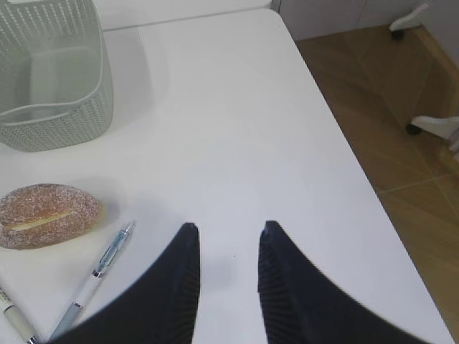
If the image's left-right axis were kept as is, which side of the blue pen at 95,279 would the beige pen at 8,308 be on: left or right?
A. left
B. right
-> A
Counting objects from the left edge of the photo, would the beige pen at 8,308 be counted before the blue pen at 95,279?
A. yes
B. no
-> A
